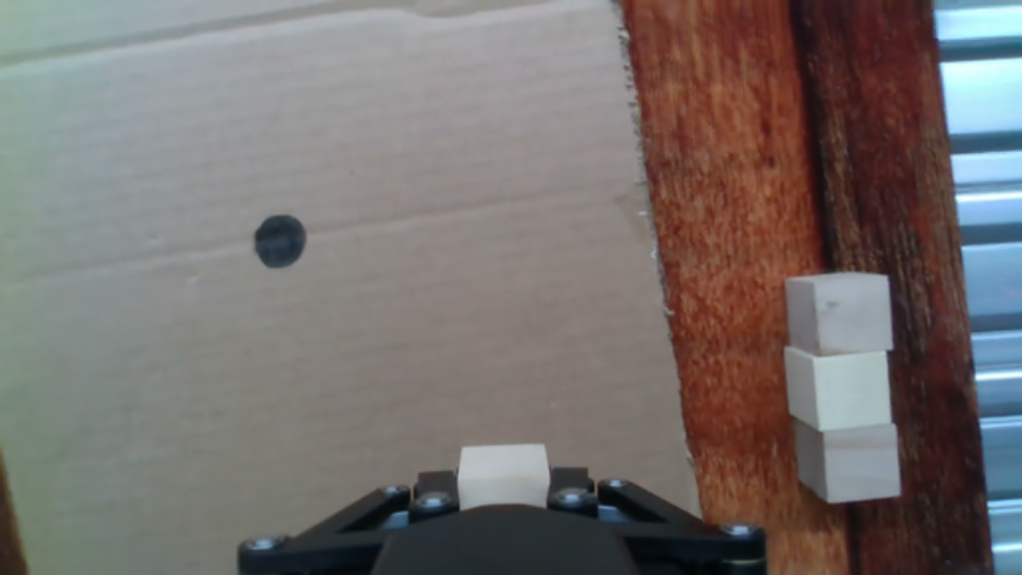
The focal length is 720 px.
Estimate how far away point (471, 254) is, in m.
0.304
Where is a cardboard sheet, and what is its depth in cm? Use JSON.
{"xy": [232, 390], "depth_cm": 30.6}
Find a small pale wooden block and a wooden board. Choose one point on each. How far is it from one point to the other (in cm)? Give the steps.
Small pale wooden block: pixel (850, 470), depth ≈ 29.2 cm
Wooden board: pixel (920, 534), depth ≈ 32.5 cm
Gap across the image ≈ 6.0 cm
Depth gap = 32.5 - 29.2 = 3.3 cm
Straight-line distance = √(gap across the image² + depth gap²) = √(6.0² + 3.3²) = 6.8 cm
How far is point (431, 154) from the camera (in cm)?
30.2
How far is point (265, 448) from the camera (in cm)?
30.7
